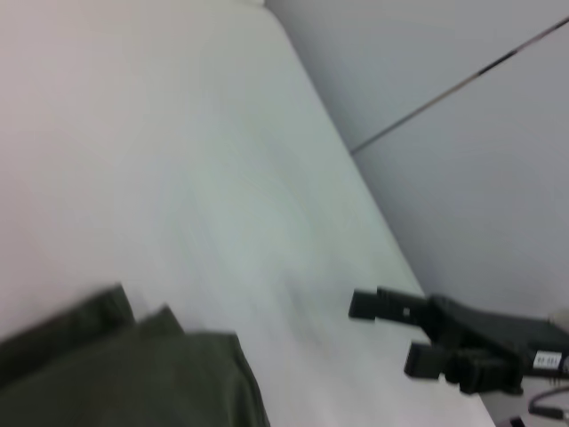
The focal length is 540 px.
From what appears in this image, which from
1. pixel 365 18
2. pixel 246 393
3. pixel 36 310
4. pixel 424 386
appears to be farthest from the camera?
pixel 365 18

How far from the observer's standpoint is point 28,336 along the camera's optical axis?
0.849 feet

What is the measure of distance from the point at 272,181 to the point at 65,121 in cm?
21.0

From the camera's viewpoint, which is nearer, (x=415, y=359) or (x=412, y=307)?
(x=415, y=359)

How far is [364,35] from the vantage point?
0.673 meters

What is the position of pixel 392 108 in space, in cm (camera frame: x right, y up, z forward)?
(14.2, 13.6, 67.9)

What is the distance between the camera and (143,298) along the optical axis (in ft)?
1.065

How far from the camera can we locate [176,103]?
1.451 feet

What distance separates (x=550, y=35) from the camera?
580 millimetres

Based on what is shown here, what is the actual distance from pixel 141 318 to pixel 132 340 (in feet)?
0.071

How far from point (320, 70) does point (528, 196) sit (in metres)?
0.298

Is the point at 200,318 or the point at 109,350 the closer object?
the point at 109,350

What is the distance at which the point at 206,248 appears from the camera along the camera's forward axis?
389mm

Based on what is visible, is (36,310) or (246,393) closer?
(36,310)

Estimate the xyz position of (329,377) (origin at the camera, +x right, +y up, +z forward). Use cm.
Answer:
(4.1, -12.8, 43.4)

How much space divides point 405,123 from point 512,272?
22.1 cm

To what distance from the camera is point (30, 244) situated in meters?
0.284

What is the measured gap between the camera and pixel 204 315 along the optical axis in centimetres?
35.8

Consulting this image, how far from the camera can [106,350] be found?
0.925ft

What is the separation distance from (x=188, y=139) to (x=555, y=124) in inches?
16.12

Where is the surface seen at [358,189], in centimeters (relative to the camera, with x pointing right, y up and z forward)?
(9.7, 3.5, 65.3)

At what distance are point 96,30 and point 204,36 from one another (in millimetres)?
142

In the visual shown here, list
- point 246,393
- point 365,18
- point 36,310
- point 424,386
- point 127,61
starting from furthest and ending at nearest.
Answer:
point 365,18 → point 424,386 → point 127,61 → point 246,393 → point 36,310
